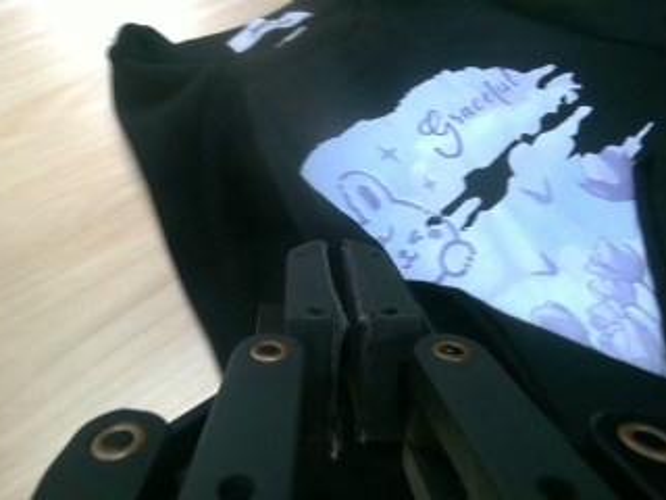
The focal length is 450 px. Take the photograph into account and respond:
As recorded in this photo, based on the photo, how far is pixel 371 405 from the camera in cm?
8.3

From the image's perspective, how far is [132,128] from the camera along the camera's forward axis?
209 millimetres

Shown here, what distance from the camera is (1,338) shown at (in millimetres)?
160

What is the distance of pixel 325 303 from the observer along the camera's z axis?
8.6cm

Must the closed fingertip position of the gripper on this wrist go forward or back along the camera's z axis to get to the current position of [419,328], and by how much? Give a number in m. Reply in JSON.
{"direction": "back", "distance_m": 0.032}

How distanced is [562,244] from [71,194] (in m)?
0.225

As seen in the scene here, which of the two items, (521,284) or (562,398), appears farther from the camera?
(521,284)

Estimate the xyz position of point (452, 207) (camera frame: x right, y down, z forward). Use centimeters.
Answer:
(5.5, -2.0, 21.8)

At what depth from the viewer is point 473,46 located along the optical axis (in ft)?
0.921

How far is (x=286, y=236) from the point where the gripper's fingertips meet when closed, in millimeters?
77

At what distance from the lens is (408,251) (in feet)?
0.664

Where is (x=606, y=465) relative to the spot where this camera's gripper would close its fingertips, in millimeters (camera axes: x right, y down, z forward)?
(35, 19, -55)

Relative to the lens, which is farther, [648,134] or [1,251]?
[648,134]

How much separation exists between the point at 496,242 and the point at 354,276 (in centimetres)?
13.2

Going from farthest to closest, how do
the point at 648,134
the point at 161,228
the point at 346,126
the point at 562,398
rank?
1. the point at 648,134
2. the point at 346,126
3. the point at 161,228
4. the point at 562,398

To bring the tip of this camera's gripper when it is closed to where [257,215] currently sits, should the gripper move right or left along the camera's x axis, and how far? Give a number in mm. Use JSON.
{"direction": "left", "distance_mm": 31}

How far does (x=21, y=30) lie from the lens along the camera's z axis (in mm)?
243

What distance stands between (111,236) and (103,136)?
0.060m

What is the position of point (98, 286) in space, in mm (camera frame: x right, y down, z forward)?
(-96, 15, 176)

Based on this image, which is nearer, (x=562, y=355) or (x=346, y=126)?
(x=562, y=355)

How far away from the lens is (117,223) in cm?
19.1

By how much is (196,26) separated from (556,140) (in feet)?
0.701

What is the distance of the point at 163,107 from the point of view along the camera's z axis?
0.213 metres

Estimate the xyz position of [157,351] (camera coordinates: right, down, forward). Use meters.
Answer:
(-0.067, 0.039, 0.167)

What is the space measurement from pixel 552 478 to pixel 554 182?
0.211 m

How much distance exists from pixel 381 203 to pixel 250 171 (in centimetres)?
6.2

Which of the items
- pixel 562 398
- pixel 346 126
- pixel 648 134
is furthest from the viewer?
pixel 648 134
